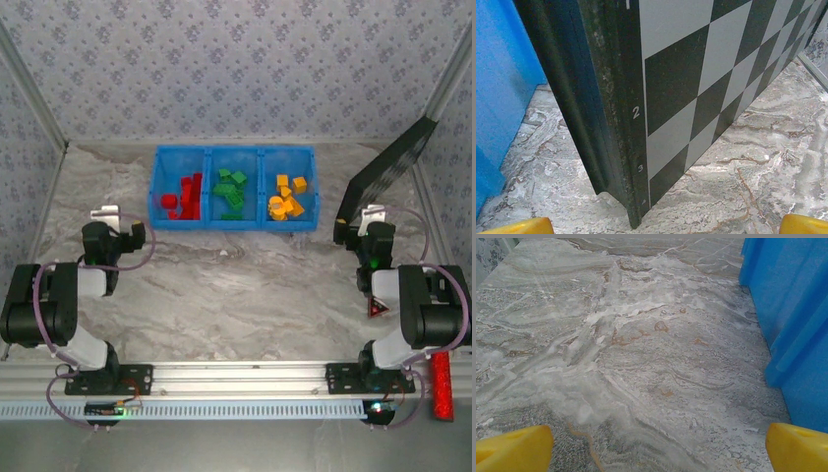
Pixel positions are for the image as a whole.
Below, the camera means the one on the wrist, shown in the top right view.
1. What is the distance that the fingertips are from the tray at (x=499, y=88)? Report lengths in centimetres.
roughly 17.6 centimetres
